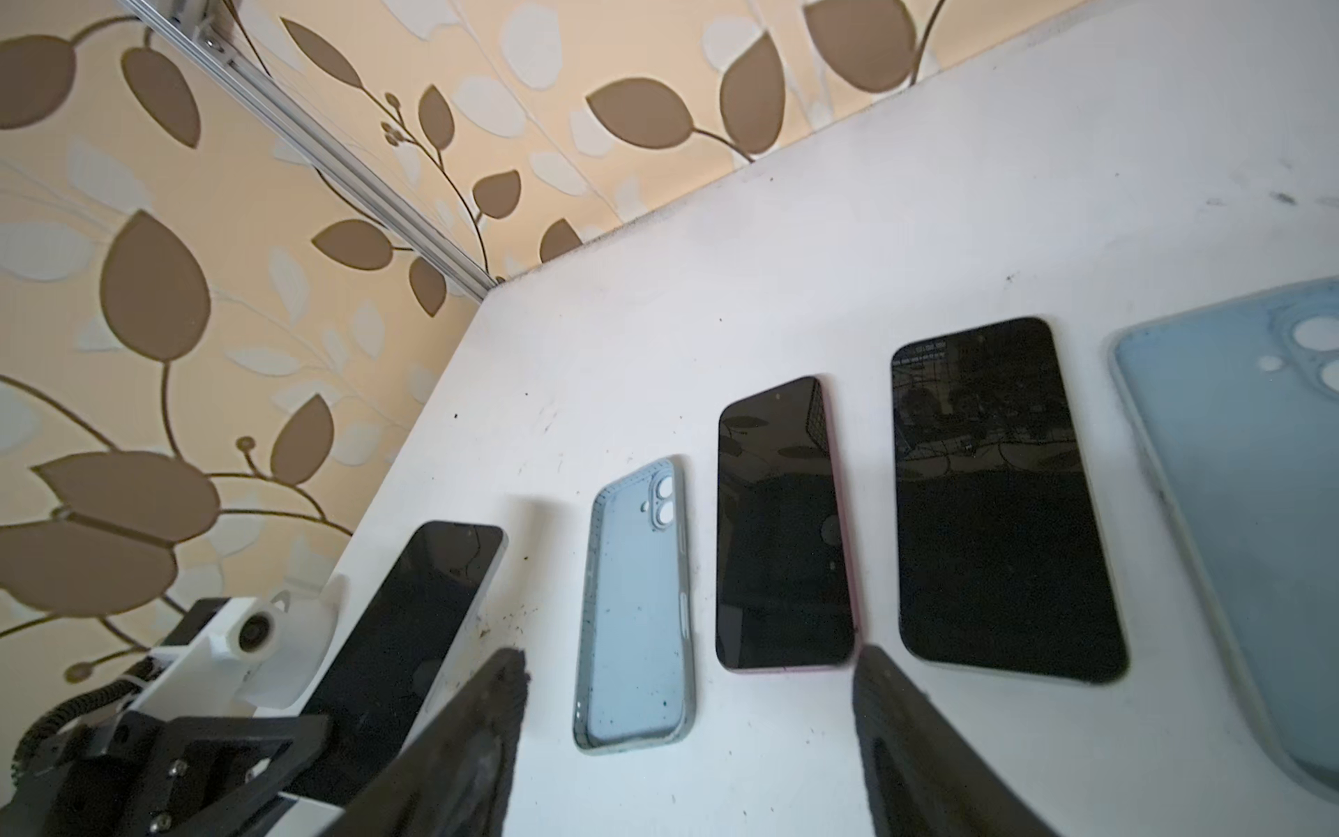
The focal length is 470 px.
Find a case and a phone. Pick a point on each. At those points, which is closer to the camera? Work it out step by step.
Case: at (634, 664), depth ≈ 26.1 cm
Phone: at (1006, 600), depth ≈ 17.7 cm
Compare the depths: 17.7 < 26.1
Closer to the camera: phone
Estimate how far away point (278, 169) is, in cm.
61.6
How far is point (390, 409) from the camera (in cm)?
69.4
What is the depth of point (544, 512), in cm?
37.9
